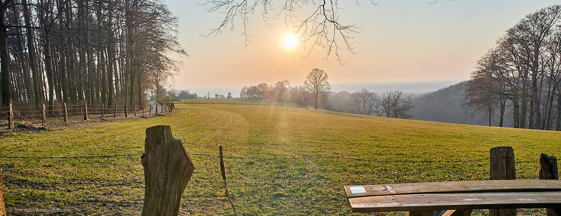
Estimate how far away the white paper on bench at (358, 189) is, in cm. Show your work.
Edge pixels: (350, 190), (364, 189)
Actual size ≈ 12.6 cm
Size in pixels = √((364 - 350)² + (190 - 189)²) = 14 px
Focal length ≈ 250 px
Depth = focal length · actual size / size in pixels = 250 · 12.6 / 14 = 225.0 cm
